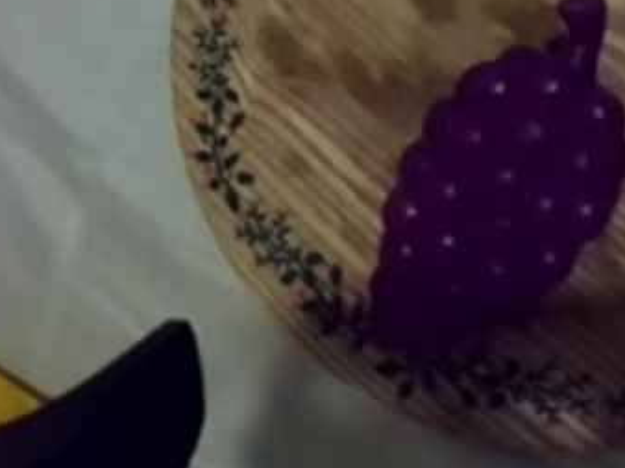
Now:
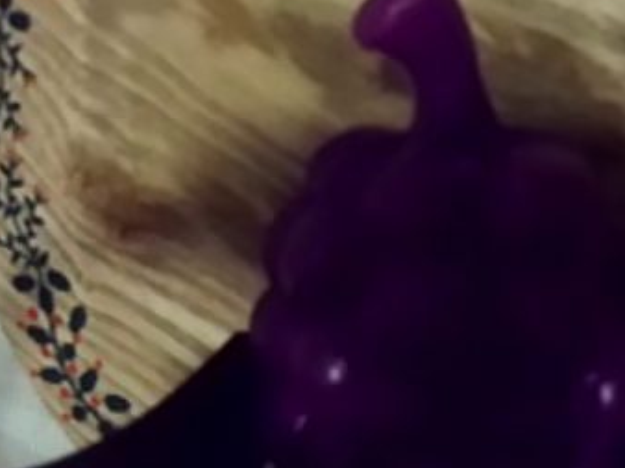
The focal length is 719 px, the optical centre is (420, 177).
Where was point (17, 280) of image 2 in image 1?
[200, 92]
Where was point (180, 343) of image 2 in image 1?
[303, 144]
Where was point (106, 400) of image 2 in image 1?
[238, 176]
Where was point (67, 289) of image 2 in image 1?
[235, 102]
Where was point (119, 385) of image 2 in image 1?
[252, 166]
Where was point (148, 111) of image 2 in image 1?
[321, 7]
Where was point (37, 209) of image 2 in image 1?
[231, 51]
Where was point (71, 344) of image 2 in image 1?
[226, 137]
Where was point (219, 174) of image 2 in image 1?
[353, 49]
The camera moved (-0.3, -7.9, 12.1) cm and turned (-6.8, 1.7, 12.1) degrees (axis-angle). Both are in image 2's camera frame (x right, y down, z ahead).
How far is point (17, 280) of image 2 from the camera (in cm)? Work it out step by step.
In image 1: (200, 92)
Lens distortion: too large to triangulate
Depth ~ 17.6 cm
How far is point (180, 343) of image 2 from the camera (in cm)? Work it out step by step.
In image 1: (303, 144)
Lens distortion: too large to triangulate
Depth ~ 16.9 cm
